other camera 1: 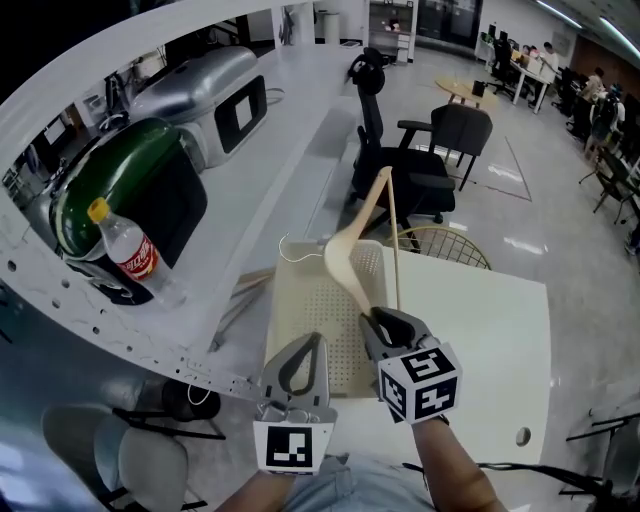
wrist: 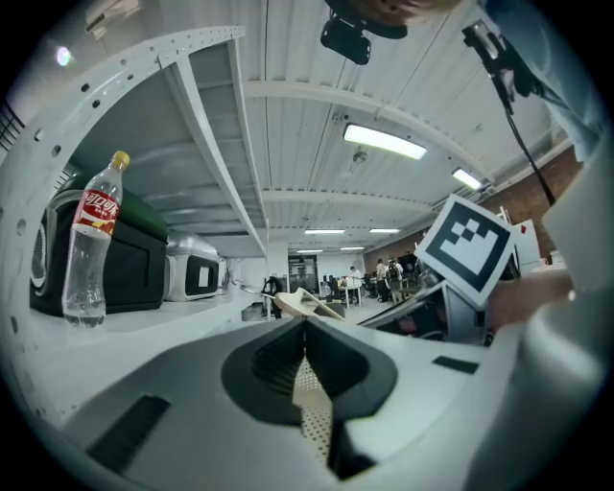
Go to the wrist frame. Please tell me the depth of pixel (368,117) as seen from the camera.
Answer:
Approx. 1.33 m.
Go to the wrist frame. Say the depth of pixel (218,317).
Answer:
Approx. 0.31 m.
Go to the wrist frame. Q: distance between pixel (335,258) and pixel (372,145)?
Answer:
Approx. 4.20 m.
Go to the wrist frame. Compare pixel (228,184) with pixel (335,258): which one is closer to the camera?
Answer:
Pixel (228,184).
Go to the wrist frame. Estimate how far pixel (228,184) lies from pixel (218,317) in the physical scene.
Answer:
Approx. 0.41 m.
